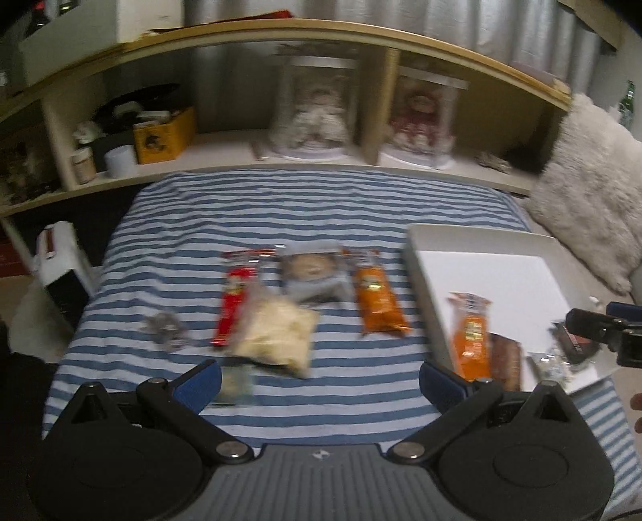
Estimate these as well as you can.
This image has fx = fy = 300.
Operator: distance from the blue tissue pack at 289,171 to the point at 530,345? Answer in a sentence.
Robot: I can't spot any blue tissue pack.
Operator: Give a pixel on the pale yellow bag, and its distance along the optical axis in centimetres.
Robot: 277,335, 28.8 centimeters
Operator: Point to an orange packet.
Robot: 377,299
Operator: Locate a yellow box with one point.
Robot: 163,134
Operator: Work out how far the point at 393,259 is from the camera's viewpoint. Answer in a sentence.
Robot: It's roughly 42.0 centimeters from the lens.
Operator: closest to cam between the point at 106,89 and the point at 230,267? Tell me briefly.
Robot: Closer: the point at 230,267
